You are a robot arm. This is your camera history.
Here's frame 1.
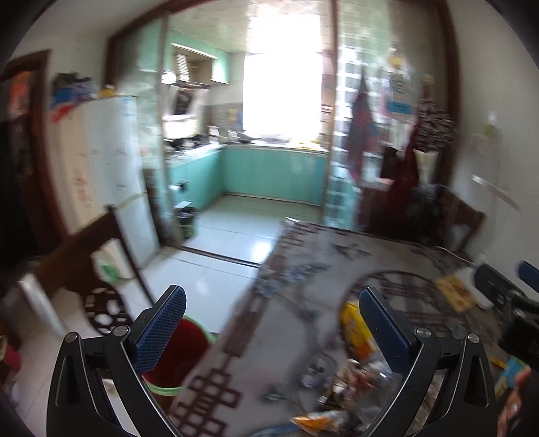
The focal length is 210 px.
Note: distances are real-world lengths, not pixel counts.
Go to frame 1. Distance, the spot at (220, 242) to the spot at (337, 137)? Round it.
Close to 146 cm.
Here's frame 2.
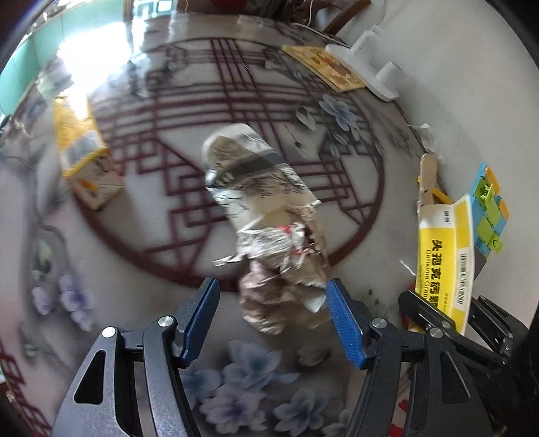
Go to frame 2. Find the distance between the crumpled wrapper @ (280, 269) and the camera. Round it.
The depth is 12 cm.
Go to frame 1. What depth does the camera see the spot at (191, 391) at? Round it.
Roughly 28 cm.
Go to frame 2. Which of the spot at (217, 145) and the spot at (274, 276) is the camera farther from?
The spot at (217, 145), by depth.
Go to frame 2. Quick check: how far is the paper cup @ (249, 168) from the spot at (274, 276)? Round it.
About 8 cm.
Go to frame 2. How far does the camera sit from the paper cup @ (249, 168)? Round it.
I'd say 15 cm.
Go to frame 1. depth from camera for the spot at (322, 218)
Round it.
The depth is 138 cm.
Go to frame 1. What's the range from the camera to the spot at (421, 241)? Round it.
Maybe 105 cm.
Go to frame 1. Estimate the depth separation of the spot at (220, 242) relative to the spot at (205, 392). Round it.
175 cm farther.
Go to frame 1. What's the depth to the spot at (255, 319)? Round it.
It's roughly 44 cm from the lens.
